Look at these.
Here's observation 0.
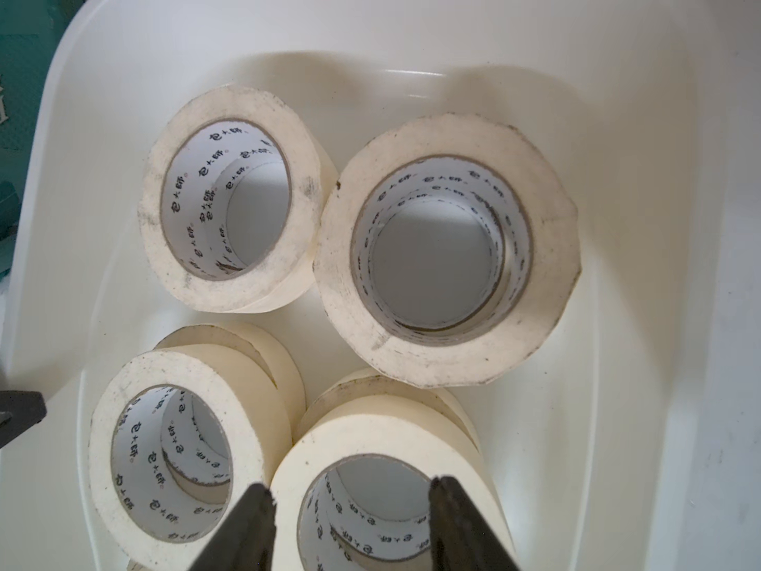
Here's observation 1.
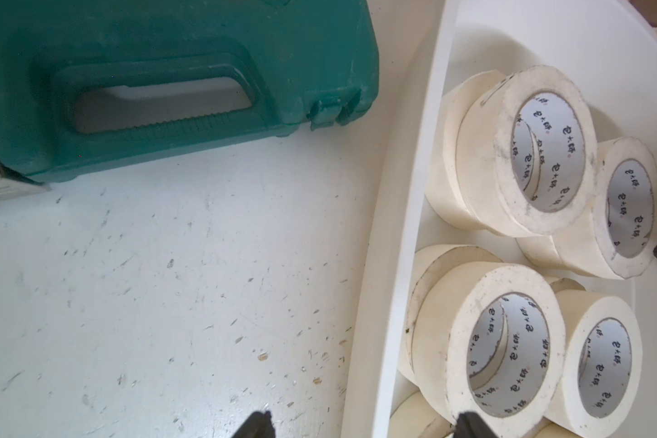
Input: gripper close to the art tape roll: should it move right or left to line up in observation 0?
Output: Left
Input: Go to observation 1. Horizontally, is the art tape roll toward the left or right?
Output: Right
